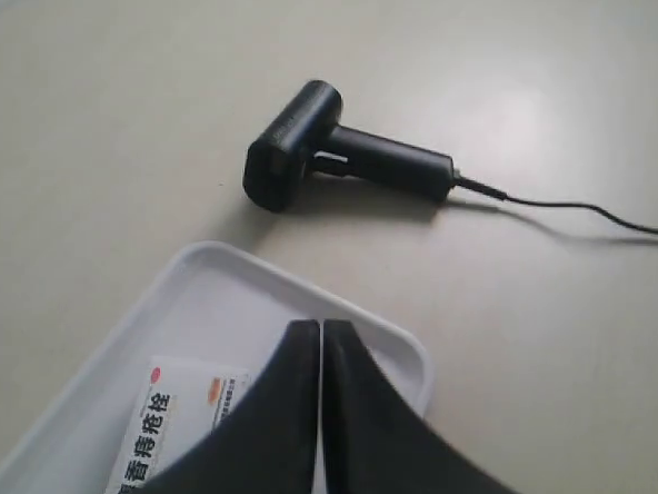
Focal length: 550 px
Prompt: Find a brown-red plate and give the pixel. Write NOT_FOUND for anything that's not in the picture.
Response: NOT_FOUND

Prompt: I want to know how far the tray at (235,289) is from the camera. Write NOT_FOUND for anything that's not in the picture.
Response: approximately 15.4in

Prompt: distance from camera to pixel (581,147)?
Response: approximately 20.2in

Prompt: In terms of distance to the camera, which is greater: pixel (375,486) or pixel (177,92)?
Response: pixel (177,92)

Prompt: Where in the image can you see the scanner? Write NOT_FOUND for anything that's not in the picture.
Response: (335,160)

